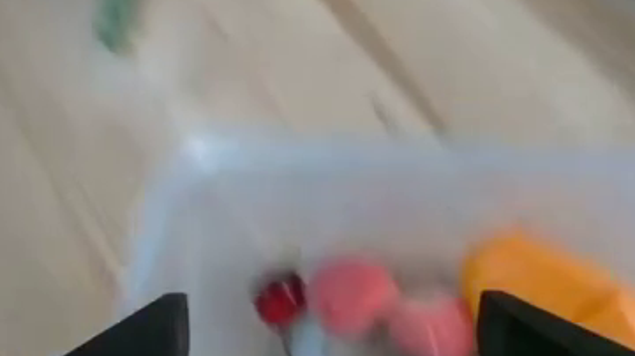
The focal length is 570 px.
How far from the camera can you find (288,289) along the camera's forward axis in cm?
21.9

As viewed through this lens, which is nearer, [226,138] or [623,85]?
[623,85]

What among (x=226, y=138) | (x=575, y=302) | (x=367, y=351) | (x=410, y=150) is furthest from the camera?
(x=226, y=138)

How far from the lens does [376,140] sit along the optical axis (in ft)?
0.804

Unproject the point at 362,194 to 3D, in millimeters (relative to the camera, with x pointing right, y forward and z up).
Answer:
(18, 240, -7)

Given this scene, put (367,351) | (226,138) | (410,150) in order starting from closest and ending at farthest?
(367,351) < (410,150) < (226,138)

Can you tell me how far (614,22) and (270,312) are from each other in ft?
0.580

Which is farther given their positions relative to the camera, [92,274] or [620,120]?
[92,274]

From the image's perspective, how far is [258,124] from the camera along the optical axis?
10.21 inches

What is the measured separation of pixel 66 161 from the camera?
0.910 feet

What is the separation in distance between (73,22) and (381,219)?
194mm

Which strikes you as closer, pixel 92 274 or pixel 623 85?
pixel 623 85

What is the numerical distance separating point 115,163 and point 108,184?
0.011 metres

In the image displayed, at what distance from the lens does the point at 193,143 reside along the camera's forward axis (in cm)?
26.4

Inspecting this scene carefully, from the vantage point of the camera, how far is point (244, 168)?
255 millimetres

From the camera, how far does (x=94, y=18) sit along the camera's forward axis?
11.62 inches

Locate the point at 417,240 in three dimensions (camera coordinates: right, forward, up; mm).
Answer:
(39, 229, -25)

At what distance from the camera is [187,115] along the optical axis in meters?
0.269

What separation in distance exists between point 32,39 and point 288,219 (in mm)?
177

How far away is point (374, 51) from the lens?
10.08 inches

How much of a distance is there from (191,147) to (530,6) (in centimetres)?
15.7

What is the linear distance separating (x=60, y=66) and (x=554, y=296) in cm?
25.4

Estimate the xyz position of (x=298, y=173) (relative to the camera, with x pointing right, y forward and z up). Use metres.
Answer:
(-0.008, 0.249, 0.002)
